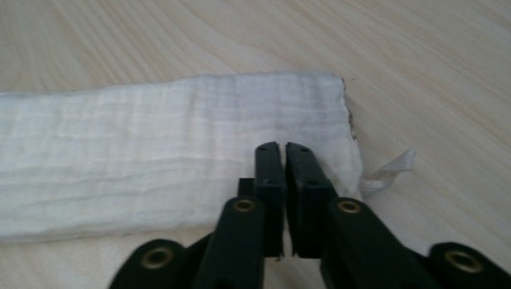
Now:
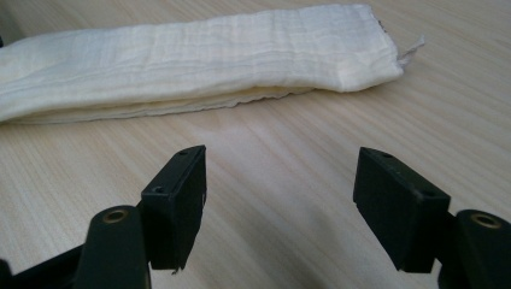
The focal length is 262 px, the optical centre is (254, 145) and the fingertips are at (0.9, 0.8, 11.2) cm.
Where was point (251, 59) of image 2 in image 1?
[143, 176]
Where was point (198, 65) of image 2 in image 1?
[64, 181]
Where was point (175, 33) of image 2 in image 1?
[44, 116]
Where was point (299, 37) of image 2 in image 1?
[228, 129]
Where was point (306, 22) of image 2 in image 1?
[243, 102]
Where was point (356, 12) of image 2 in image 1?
[318, 95]
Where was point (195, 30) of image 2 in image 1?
[78, 111]
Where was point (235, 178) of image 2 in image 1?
out of view
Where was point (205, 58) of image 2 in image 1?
[81, 165]
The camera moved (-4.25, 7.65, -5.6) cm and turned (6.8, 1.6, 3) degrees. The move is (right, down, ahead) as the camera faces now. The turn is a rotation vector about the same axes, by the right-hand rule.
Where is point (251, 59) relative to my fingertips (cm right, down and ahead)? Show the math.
Match in image 1: (143, 176)
Lens distortion: small
With the camera's turn undone = (143, 176) rotated by (-6.8, -1.6, -3) degrees = (134, 215)
Parallax in y = 215 - 59 = 156 px
Pixels from centre = 215 - 145 = 70 px
Depth = (focal length * move down - pixels from centre * move ahead) / parallax = (262 * 7.65 - 70 * (-5.6)) / 156 = (2004.3 - (-392)) / 156 = 2396.3 / 156 = 15.4 cm
Right of the camera = (x - centre x) * depth / focal length = (251 - 254) * 15.4 / 262 = -0.2 cm
Down from the camera = (y - centre y) * depth / focal length = (59 - 145) * 15.4 / 262 = -5.1 cm
Offset = (right, down, depth) - fingertips = (-0.2, -5.1, 15.4) - (0.9, 0.8, 11.2) = (-1.1, -5.9, 4.2) cm
Would closing now pinch that exact spot? no
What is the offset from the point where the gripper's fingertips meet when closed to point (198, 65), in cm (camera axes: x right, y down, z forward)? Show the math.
Match in image 1: (64, 181)
Lens distortion: small
With the camera's turn undone = (64, 181) rotated by (-6.8, -1.6, -3) degrees = (50, 225)
Parallax in y = 225 - 65 = 160 px
Pixels from centre = 225 - 145 = 80 px
Depth = (focal length * move down - pixels from centre * move ahead) / parallax = (262 * 7.65 - 80 * (-5.6)) / 160 = (2004.3 - (-448)) / 160 = 2452.3 / 160 = 15.3 cm
Right of the camera = (x - centre x) * depth / focal length = (198 - 254) * 15.3 / 262 = -3.3 cm
Down from the camera = (y - centre y) * depth / focal length = (65 - 145) * 15.3 / 262 = -4.7 cm
Offset = (right, down, depth) - fingertips = (-3.3, -4.7, 15.3) - (0.9, 0.8, 11.2) = (-4.2, -5.5, 4.1) cm
Would closing now pinch that exact spot? no
